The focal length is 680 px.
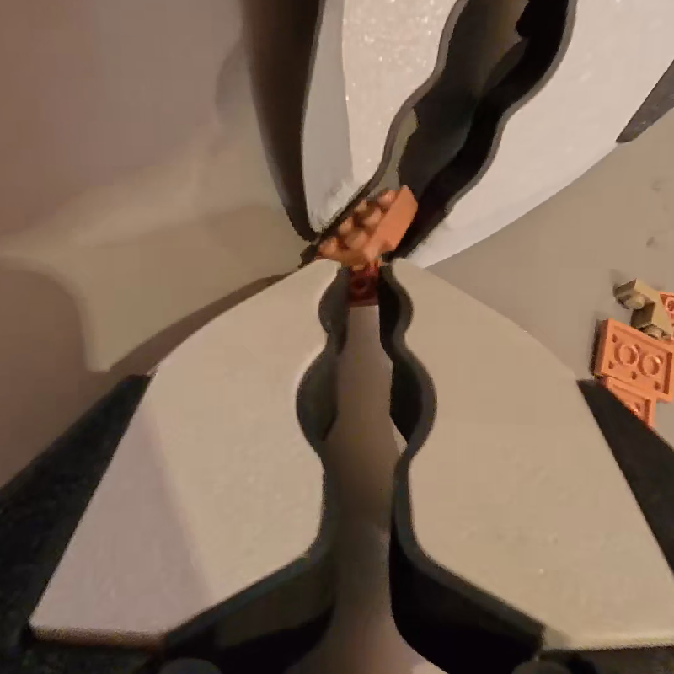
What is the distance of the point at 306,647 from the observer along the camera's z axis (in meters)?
0.077

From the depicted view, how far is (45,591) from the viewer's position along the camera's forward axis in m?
0.069

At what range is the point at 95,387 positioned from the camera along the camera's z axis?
13.9 centimetres

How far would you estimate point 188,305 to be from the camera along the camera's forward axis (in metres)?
0.149

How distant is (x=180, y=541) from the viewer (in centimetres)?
7.3

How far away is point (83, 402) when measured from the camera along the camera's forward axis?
0.450ft

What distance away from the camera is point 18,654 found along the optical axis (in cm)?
6.4

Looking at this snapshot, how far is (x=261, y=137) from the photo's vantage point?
164 mm

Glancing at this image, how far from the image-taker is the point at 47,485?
80mm
